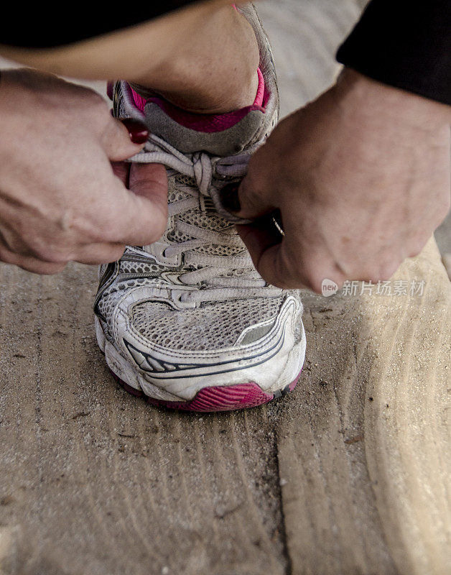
Compute the norm of the vector from the shoe tongue @ (202, 124) to the shoe sole @ (204, 394).
About 5.3 inches.
Judge whether the shoe tongue lies more than 30 inches away from the camera.
No.
am i right that the shoe sole @ (204, 394) is further from camera than the spot at pixel (424, 59)
Yes.
From where the camera stands, is the spot at pixel (86, 276) or the spot at pixel (227, 330) closer?
The spot at pixel (227, 330).
please estimate depth for the spot at pixel (215, 438)
About 15.7 inches.
